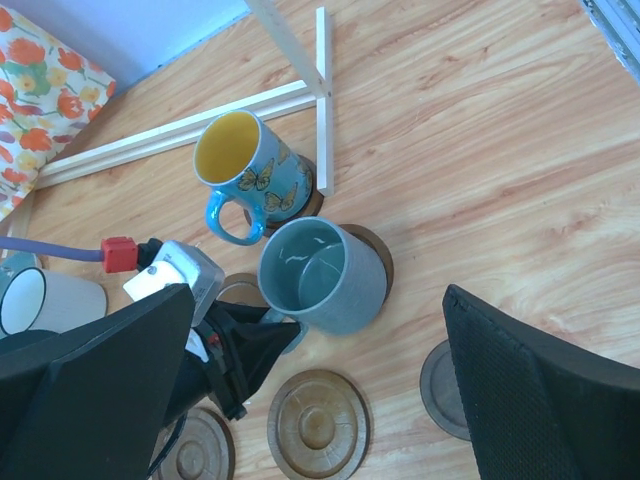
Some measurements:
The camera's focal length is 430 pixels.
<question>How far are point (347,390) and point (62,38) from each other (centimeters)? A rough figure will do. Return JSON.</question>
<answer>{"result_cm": 69}</answer>
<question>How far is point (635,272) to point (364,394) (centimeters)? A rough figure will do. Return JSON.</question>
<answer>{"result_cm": 26}</answer>
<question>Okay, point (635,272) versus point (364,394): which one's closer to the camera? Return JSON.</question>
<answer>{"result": "point (635,272)"}</answer>
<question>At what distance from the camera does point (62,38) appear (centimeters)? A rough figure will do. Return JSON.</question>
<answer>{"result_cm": 68}</answer>
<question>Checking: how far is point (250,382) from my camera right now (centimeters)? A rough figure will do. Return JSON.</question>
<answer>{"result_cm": 36}</answer>
